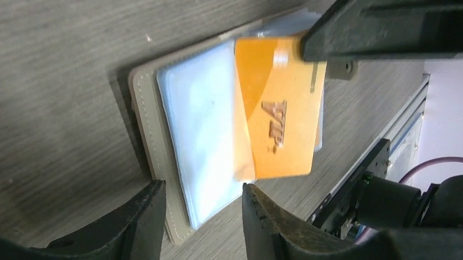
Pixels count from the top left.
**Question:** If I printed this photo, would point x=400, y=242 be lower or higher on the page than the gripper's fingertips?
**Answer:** lower

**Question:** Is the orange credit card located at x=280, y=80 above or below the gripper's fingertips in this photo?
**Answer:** above

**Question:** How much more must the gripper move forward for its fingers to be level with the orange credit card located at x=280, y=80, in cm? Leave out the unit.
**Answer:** 5.6

